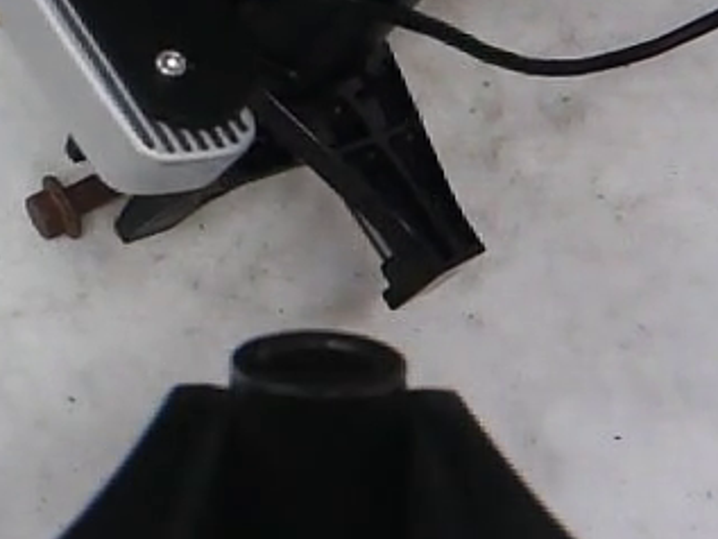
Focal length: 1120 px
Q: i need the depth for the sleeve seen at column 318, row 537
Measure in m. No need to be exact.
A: Depth: 0.11 m.
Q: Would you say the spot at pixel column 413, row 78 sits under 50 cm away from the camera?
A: Yes
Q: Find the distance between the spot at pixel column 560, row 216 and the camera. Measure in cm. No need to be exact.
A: Estimated at 37 cm.
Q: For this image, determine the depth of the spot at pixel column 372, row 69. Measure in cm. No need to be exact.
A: About 27 cm.
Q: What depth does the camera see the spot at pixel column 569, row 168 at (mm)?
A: 379 mm.
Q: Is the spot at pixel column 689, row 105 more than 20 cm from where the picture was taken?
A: Yes
